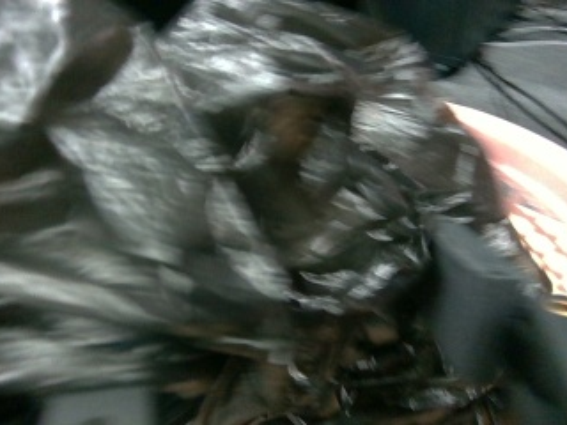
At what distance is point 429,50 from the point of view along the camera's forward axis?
62.93 inches

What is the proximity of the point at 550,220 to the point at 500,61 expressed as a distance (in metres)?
1.783

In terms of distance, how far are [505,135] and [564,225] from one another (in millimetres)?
46

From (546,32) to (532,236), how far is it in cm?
198.7

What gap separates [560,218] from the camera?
156mm

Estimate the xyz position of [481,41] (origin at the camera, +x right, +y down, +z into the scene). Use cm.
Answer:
(83.8, -72.6, 162.5)

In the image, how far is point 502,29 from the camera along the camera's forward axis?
67.81 inches

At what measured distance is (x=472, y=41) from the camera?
1562 millimetres

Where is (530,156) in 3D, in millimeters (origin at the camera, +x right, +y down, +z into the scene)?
(105, -24, 163)

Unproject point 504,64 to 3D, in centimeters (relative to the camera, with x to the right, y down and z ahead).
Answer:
(92.1, -61.8, 160.1)

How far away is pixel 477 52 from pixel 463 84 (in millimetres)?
201

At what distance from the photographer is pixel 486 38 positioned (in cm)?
164.5

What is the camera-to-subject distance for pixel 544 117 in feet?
4.481

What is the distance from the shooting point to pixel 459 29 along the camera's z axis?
148.9 cm

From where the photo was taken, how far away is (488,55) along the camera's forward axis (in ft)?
5.433

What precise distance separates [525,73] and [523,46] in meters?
0.196

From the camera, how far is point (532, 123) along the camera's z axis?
1364 millimetres
